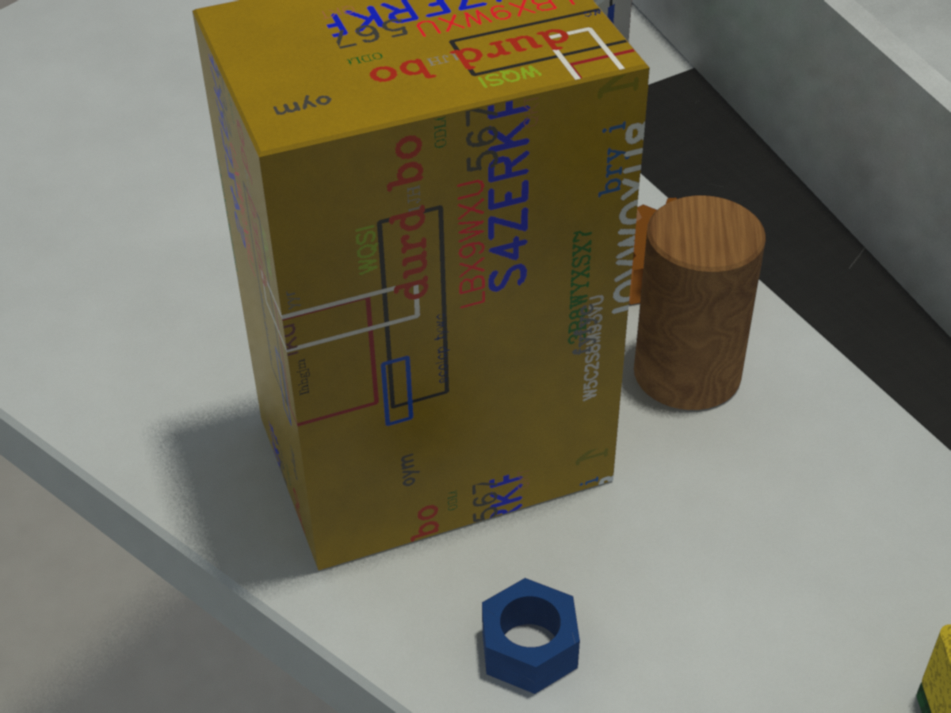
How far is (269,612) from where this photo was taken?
1.361 ft

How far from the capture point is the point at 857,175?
0.52 meters

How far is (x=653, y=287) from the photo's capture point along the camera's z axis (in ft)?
1.45

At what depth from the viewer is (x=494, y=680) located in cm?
39.7

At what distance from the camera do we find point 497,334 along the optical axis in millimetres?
383

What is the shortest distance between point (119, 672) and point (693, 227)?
1.17m

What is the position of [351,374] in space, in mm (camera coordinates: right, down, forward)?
(-32, 5, 373)

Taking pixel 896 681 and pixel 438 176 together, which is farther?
pixel 896 681

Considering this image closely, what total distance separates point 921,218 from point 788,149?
3.23 inches

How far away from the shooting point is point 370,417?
0.39 meters

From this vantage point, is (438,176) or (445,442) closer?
(438,176)

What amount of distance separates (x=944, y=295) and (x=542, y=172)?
19.9 centimetres

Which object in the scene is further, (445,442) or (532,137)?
(445,442)

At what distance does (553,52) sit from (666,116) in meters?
0.25

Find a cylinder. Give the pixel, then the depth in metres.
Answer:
[697, 301], 0.434 metres

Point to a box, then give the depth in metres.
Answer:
(429, 249), 0.354 metres

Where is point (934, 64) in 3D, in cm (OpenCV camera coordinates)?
(19.3, -12.3, 60.4)

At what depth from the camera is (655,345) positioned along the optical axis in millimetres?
455

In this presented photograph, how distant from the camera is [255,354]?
0.43 meters
